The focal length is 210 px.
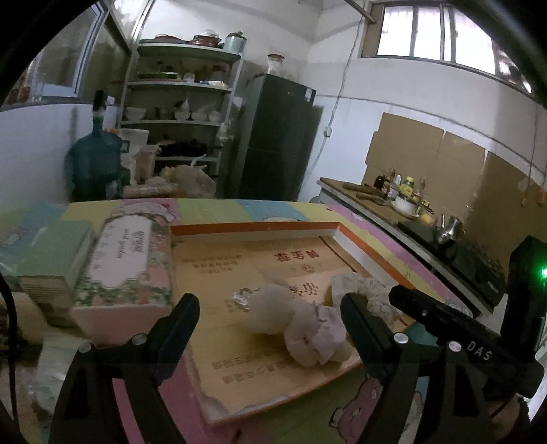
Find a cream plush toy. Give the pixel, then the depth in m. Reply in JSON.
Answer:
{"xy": [293, 324], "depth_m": 0.165}

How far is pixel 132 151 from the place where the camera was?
3.167ft

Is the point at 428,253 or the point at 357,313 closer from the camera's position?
the point at 357,313

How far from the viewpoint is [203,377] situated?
13.1cm

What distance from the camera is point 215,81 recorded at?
1.52 meters

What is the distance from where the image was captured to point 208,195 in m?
1.04

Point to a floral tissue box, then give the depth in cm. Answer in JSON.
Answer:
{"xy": [126, 263], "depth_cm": 14.0}

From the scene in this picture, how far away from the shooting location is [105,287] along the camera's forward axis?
11.5 cm

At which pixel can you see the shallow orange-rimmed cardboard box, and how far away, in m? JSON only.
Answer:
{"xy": [253, 227], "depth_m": 0.307}

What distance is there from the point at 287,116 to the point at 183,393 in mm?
2033

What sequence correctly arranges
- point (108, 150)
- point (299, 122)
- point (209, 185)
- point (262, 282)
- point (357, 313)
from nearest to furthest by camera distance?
point (357, 313) → point (262, 282) → point (108, 150) → point (209, 185) → point (299, 122)

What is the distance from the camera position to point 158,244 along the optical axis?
0.18 metres

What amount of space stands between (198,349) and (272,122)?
1.92 metres

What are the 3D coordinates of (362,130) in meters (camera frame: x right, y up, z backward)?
(0.781, 0.934, -1.521)

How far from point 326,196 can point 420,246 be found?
664mm

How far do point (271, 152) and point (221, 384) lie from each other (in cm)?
197.4

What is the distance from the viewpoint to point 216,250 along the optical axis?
277mm

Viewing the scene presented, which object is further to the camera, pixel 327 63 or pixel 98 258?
pixel 327 63

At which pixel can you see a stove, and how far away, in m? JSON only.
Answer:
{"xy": [420, 234], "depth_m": 0.774}

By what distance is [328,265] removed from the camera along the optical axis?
0.31 meters

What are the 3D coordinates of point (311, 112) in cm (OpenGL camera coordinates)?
(38.4, 122.5, -176.2)
